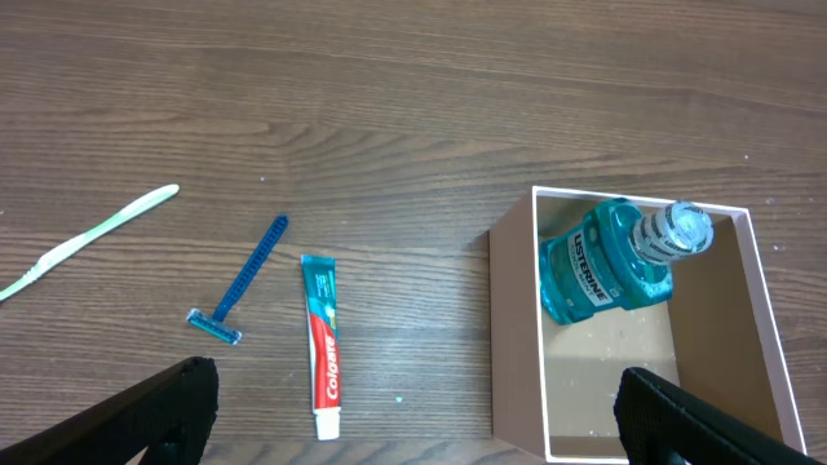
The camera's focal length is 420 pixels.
Q1. To tap the blue razor at (211, 323) on the edge nearest to the gripper, which edge should the gripper aim for, left or right as seen by the camera?
A1. right

Q2. To push the toothpaste tube at (317, 265) toward the gripper, which side of it should your hand go on, left or right, as seen from the camera?
A2. left

Q3. If the blue razor at (211, 323) gets towed away from the middle of the image, which side goes first, right or left?
A3. left

Q4. Picture this frame reflected across its horizontal center line. On which side of the pale green toothbrush at (157, 198), right or left, does the toothpaste tube at (317, 265) land?
A4. right

Q5. Assuming x increases rightward, does the pale green toothbrush at (157, 198) have a smaller x-coordinate than the image's centre pixel?
A5. yes

